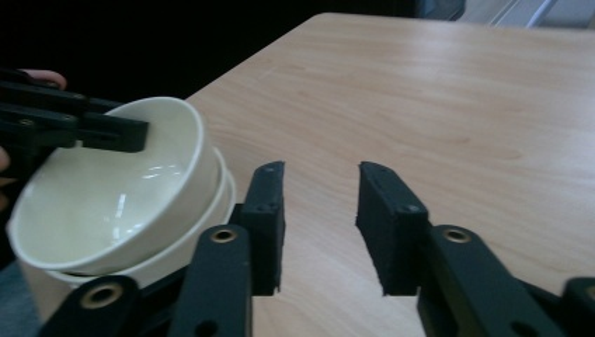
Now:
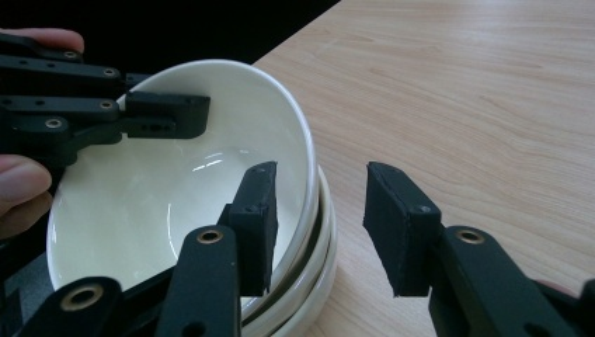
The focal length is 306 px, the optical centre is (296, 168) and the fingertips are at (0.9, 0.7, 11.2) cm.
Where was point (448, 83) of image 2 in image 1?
[355, 103]
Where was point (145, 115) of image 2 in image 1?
[97, 129]
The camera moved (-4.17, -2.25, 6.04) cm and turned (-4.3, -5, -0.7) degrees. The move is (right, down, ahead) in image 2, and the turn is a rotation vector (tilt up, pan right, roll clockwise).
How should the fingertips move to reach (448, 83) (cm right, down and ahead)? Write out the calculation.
In image 1: (355, 103)
Lens distortion: small
Corrected for the turn = (355, 103) rotated by (4.3, 5, 0.7) degrees = (386, 78)
Shift in x = 386 − 448 = -62 px
Pixels from centre = 386 − 296 = 90 px
Depth = (focal length × move right − pixels from centre × move ahead) / shift = (306 × (-4.17) − 90 × 6.04) / (-62) = (-1276.02 − 543.6) / (-62) = -1819.62 / (-62) = 29.3 cm
Right of the camera = (x − centre x) × depth / focal length = (448 − 296) × 29.3 / 306 = 14.6 cm
Down from the camera = (y − centre y) × depth / focal length = (83 − 168) × 29.3 / 306 = -8.1 cm
From the fingertips = (right, down, depth) − fingertips = (14.6, -8.1, 29.3) − (0.9, 0.7, 11.2) = (13.7, -8.8, 18.1) cm
Between the fingers? no
